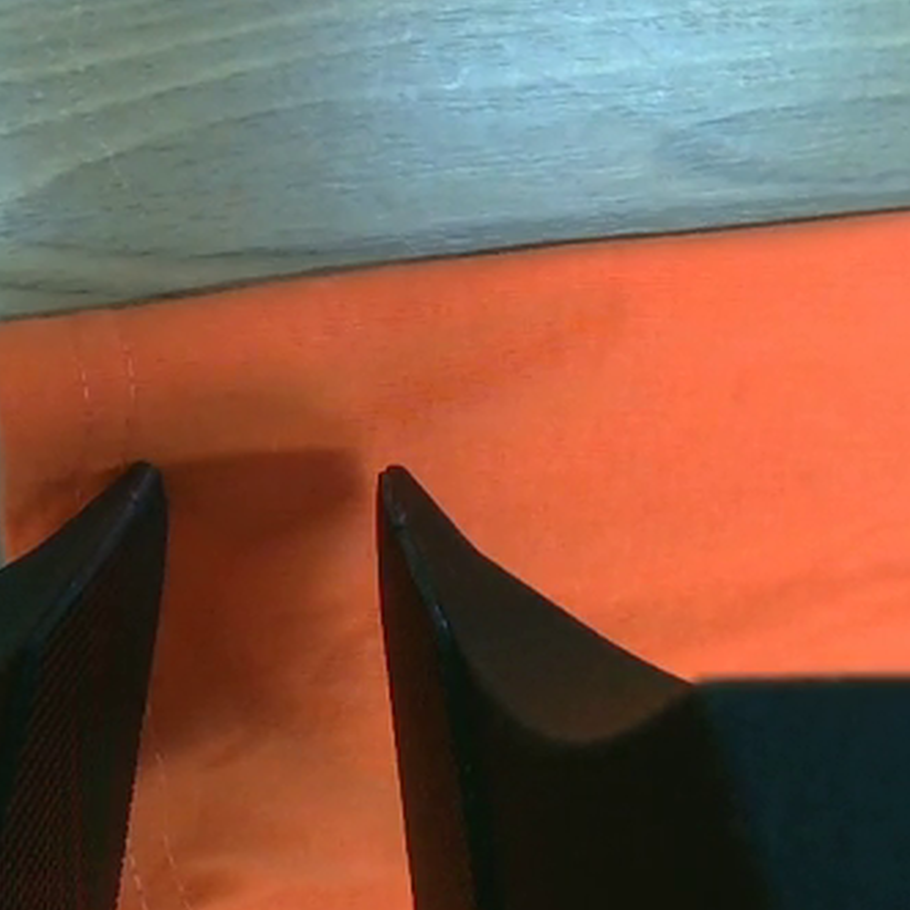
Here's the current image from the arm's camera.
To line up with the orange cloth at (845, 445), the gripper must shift right.
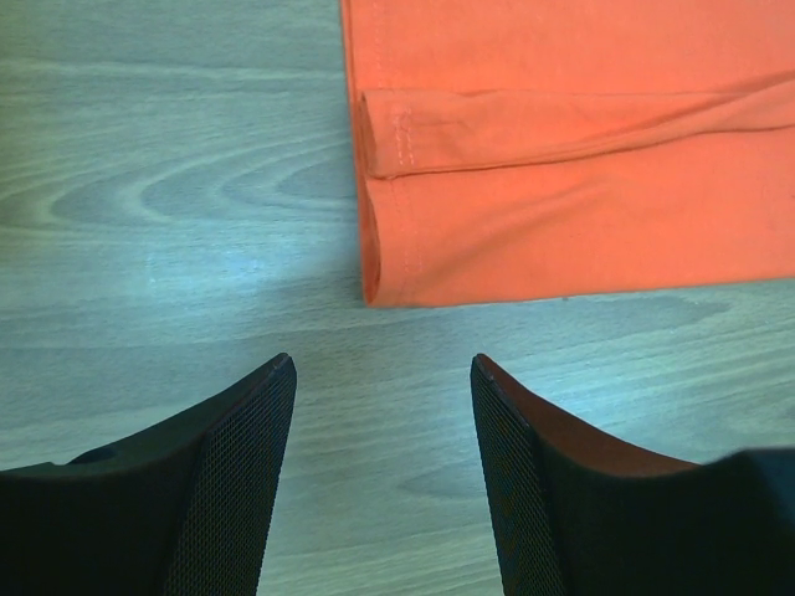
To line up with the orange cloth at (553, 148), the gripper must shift right.
